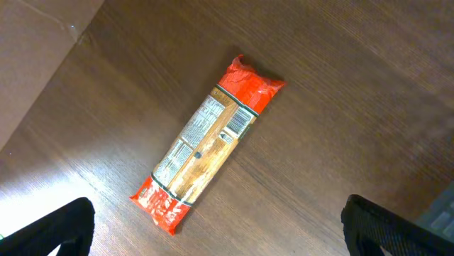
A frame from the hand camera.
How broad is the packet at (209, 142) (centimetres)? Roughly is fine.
8 cm
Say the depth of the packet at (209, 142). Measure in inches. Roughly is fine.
14 in
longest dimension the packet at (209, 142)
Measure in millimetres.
280 mm
